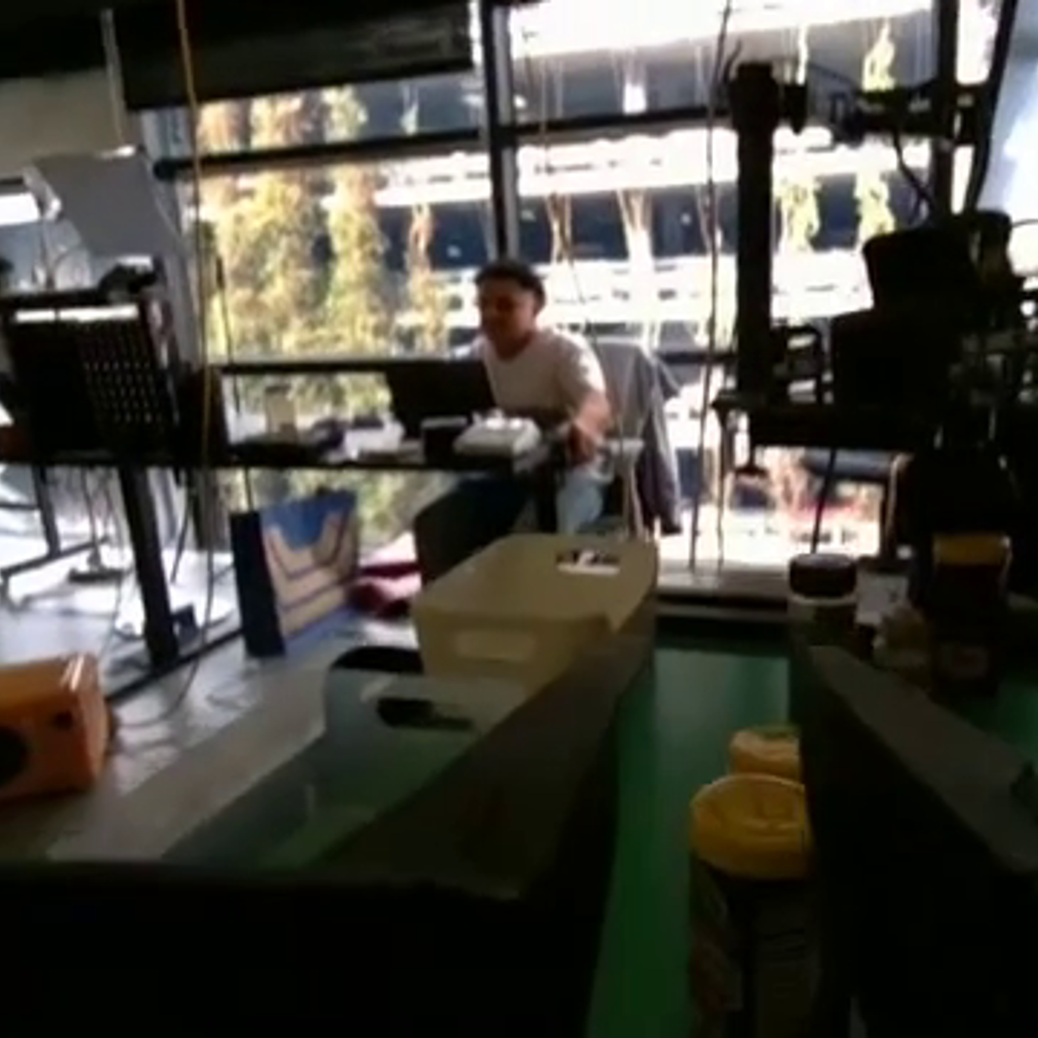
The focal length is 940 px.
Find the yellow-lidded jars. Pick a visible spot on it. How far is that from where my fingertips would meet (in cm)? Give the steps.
Where the fingertips would meet: pixel (715, 693), depth ≈ 11.0 cm
Yellow-lidded jars: pixel (751, 860), depth ≈ 29.7 cm
Ahead = object depth − fingertip depth = 29.7 − 11.0 = 18.7 cm
Right of the fingertips ≈ 2.9 cm
Down from the fingertips ≈ 8.7 cm
Straight-line distance = √(ahead² + right² + down²) = √(18.7² + 2.9² + 8.7²) = 20.8 cm
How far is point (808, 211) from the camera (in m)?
2.948
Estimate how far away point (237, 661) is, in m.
3.062
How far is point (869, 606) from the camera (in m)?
0.765
